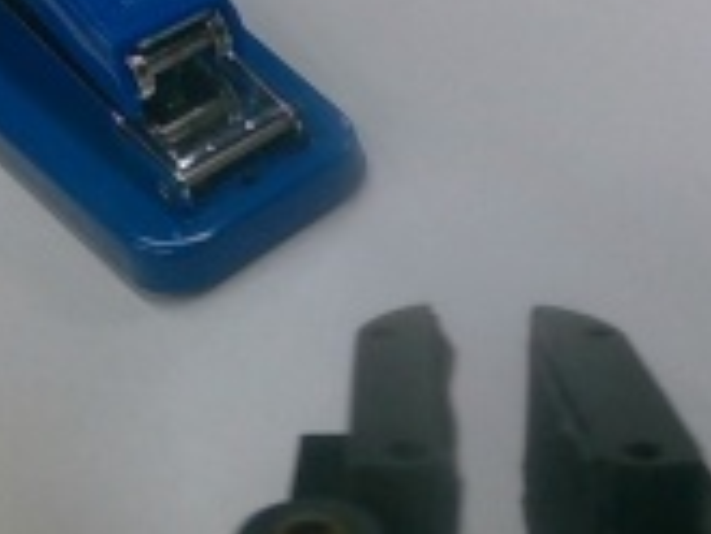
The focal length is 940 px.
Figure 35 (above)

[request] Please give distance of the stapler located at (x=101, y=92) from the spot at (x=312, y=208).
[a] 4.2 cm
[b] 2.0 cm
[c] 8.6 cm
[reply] [a]
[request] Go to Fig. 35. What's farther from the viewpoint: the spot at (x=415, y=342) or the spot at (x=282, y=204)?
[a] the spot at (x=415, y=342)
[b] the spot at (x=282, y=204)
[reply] [b]
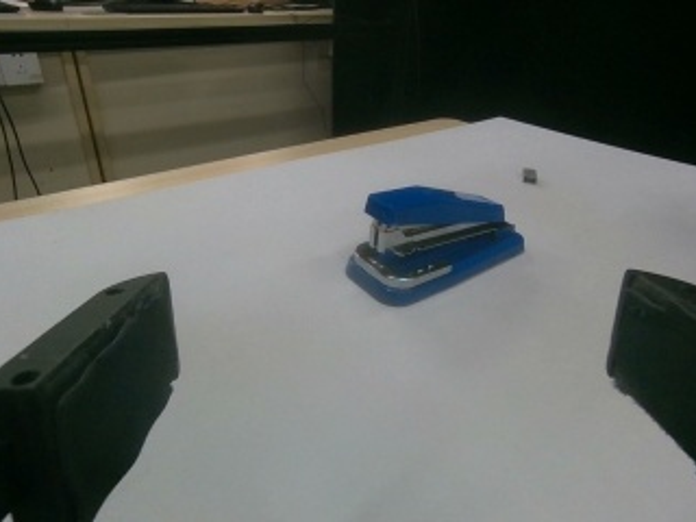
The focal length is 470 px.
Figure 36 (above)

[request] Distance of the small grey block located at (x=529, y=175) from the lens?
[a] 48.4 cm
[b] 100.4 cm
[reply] [a]
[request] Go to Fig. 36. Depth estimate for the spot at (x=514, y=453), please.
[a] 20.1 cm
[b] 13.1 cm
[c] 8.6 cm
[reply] [a]
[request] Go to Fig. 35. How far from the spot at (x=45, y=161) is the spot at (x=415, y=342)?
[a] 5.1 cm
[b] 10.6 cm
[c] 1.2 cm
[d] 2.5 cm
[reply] [b]
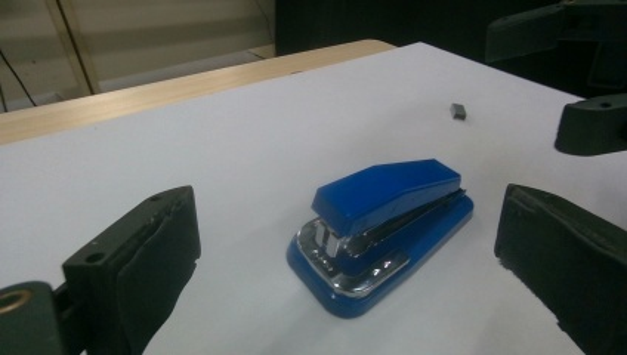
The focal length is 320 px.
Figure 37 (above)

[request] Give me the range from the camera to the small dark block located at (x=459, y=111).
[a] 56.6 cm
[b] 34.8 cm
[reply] [b]
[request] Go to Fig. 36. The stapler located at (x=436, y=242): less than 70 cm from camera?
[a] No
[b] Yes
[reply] [b]
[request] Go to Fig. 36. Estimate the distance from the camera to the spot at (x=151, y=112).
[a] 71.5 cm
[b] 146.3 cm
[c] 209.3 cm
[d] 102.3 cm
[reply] [b]
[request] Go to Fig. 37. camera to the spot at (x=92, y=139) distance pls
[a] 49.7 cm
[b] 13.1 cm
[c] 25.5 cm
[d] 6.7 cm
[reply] [c]
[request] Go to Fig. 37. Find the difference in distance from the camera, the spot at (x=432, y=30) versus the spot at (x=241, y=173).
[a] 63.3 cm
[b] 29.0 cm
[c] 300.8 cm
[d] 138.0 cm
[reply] [a]
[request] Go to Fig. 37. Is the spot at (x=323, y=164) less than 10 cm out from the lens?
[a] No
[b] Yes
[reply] [a]
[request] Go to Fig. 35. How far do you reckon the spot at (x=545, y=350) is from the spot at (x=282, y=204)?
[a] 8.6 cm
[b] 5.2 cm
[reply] [a]
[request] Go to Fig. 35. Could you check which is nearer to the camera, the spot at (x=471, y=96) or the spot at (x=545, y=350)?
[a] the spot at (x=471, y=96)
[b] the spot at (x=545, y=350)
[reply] [b]
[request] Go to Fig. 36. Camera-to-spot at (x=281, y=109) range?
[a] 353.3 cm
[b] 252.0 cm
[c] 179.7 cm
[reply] [c]
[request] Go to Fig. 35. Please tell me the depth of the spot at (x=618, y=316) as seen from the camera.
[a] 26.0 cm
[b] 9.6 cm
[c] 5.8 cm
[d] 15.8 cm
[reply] [d]
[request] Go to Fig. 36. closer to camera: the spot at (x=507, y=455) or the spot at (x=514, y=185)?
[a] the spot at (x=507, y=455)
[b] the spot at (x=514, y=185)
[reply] [a]
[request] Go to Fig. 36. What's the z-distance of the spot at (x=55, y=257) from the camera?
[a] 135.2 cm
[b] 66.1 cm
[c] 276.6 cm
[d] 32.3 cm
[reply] [d]
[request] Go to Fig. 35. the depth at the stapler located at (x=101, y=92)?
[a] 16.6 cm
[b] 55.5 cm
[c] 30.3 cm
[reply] [a]
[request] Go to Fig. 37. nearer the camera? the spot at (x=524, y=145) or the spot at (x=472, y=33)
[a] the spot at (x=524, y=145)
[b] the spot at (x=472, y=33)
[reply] [a]
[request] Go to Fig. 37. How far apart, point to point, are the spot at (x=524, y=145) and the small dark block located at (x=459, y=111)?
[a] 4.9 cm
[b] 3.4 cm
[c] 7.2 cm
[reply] [c]
